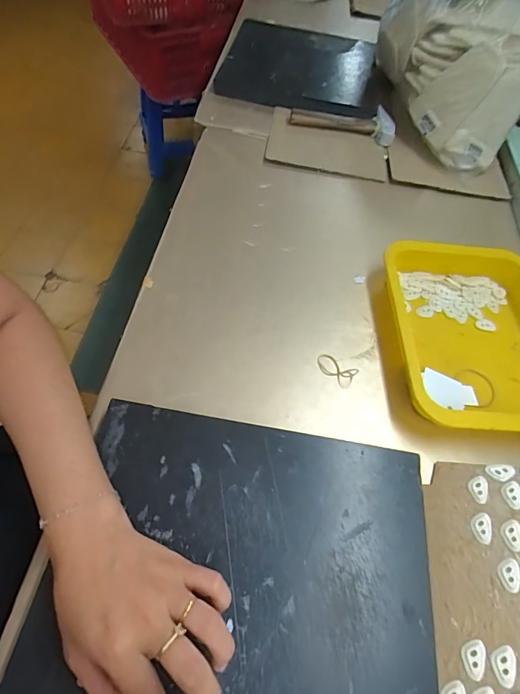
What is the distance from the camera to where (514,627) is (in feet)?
1.037

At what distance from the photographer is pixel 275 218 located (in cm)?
57.7

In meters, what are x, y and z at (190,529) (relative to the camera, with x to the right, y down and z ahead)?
(-0.057, 0.150, 0.330)

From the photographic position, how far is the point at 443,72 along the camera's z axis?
24.62 inches

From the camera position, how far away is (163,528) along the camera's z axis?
33.0cm

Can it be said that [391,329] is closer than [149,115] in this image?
Yes

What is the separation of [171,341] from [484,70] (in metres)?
0.614

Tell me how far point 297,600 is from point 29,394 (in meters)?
0.265

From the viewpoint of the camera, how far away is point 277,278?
528mm

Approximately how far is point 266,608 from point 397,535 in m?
0.125

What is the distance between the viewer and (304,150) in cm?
67.4

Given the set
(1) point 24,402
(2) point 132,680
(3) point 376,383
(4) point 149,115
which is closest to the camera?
(2) point 132,680

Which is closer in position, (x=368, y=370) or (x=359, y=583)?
(x=359, y=583)

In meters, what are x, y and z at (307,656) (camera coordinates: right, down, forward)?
(0.035, 0.228, 0.295)

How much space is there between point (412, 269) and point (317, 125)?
34.3 cm

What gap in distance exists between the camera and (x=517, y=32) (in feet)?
1.982

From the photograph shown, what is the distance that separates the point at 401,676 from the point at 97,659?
215mm

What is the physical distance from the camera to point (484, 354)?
0.482m

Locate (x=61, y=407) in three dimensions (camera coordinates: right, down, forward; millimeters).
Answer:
(-161, 49, 324)

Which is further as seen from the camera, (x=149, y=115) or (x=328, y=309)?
(x=149, y=115)

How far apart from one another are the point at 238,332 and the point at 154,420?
14.7cm

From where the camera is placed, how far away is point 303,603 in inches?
12.26

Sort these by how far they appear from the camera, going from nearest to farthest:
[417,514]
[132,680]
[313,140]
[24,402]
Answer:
[132,680] < [24,402] < [417,514] < [313,140]
